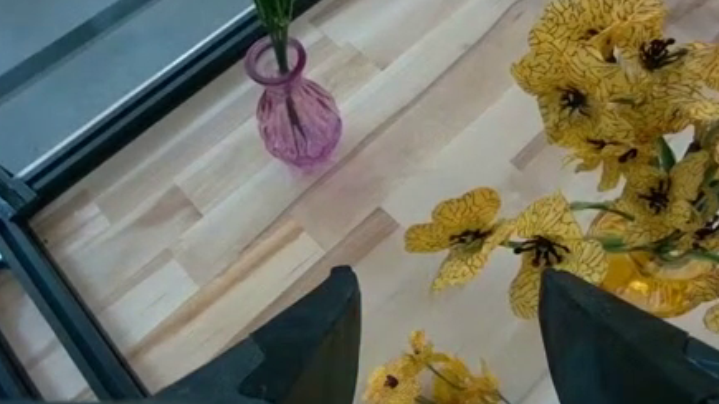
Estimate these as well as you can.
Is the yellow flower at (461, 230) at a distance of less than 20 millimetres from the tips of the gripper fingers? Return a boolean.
false
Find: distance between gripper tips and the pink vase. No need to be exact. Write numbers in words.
two hundred seventy-seven millimetres
